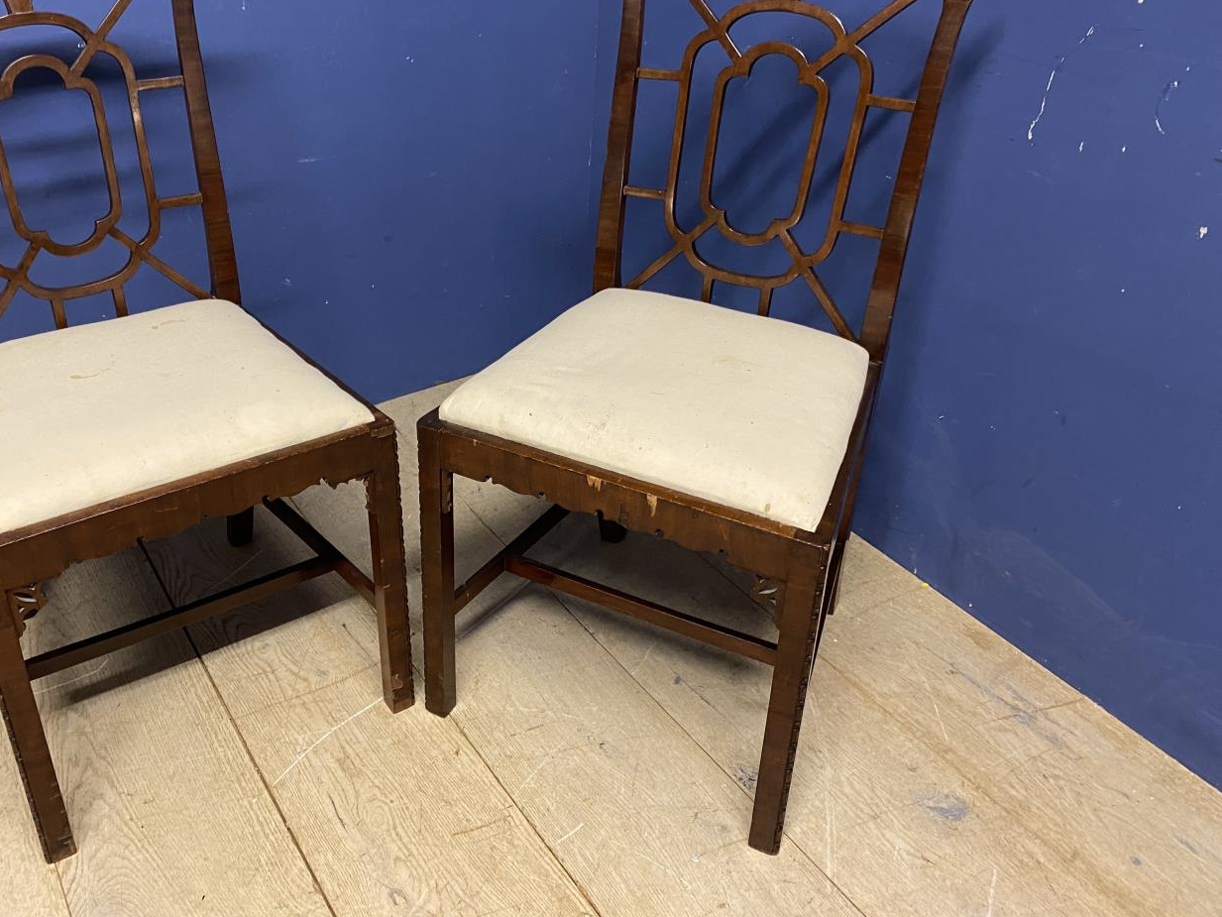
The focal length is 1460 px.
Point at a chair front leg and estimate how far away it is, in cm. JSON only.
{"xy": [17, 700], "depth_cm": 158.0}
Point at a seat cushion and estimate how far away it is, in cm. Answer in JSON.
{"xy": [680, 400], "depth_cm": 162.0}
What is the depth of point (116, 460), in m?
1.558
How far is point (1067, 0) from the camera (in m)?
1.719
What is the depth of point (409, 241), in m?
2.462
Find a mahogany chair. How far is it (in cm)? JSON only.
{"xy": [708, 369], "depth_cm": 168.7}
